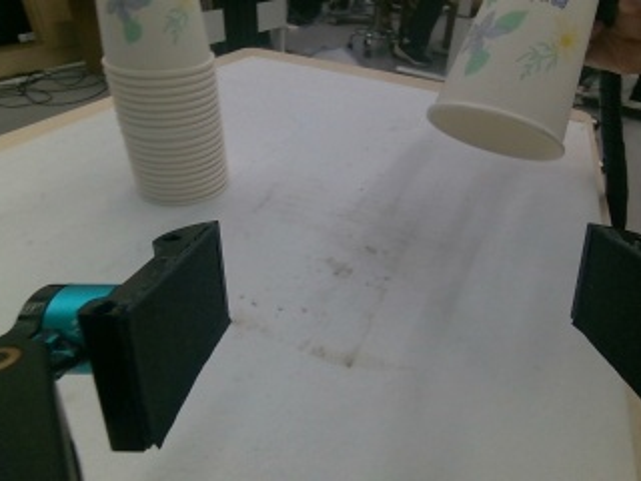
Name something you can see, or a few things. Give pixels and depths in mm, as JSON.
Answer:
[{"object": "cup", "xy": [519, 75], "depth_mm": 188}]

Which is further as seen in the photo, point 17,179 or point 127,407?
point 17,179

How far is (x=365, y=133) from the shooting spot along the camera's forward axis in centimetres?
47.1

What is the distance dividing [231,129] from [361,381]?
0.329m

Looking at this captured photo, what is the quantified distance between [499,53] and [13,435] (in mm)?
213

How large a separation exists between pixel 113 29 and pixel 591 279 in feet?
0.984

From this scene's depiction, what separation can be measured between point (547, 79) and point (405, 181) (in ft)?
0.663

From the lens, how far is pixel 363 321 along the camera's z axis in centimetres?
25.2

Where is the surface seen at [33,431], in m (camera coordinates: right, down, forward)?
(-0.032, 0.021, 0.051)

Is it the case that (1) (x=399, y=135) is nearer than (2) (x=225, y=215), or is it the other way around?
(2) (x=225, y=215)

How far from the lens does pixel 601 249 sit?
88 millimetres

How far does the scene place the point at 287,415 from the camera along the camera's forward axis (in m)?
0.204

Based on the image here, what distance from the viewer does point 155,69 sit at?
0.288m

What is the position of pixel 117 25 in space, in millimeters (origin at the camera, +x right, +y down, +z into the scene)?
(-124, -132, 278)

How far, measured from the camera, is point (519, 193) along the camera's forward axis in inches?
14.95

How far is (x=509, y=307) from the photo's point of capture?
264mm

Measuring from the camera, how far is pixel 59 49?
232.1cm

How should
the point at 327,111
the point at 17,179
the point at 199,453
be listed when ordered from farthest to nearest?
the point at 327,111 > the point at 17,179 > the point at 199,453
